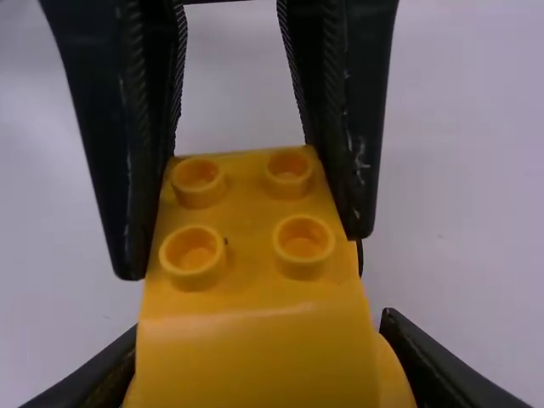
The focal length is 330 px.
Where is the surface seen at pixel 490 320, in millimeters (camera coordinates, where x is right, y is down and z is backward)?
(67, 35, -102)

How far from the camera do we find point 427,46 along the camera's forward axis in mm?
227

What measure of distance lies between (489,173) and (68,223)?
0.180 meters

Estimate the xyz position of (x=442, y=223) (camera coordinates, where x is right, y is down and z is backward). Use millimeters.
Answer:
(65, 6, -127)

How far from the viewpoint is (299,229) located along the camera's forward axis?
59mm

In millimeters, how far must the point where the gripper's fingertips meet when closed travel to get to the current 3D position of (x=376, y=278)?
41

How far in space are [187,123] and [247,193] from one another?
128 millimetres

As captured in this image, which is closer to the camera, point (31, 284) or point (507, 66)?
point (31, 284)

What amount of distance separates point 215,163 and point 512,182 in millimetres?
133

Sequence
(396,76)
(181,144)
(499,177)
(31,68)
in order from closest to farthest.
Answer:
(499,177) < (181,144) < (396,76) < (31,68)

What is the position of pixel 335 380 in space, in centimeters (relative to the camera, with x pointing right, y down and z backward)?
(0.9, 2.6, -5.0)

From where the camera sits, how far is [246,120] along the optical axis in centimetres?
18.0

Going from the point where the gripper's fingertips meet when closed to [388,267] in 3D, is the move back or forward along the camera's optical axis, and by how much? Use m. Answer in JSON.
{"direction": "forward", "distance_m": 0.021}

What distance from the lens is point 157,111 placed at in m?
0.077

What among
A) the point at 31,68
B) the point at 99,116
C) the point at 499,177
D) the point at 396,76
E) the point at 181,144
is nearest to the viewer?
the point at 99,116

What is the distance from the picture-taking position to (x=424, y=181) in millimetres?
142

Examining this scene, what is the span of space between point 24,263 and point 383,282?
0.433 feet

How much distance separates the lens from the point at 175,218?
6.3cm

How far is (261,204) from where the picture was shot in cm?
6.5

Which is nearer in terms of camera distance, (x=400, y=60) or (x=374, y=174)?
(x=374, y=174)

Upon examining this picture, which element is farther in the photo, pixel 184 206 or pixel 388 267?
pixel 388 267

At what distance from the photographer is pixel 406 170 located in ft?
0.483

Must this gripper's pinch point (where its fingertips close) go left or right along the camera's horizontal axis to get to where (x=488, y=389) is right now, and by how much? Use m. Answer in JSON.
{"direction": "right", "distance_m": 0.035}

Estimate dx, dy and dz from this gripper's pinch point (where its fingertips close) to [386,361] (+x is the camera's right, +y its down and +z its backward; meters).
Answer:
(0.021, -0.005, 0.031)

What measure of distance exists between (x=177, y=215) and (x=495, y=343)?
0.098 meters

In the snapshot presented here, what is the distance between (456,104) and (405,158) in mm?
57

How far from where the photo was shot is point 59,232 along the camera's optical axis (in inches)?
5.27
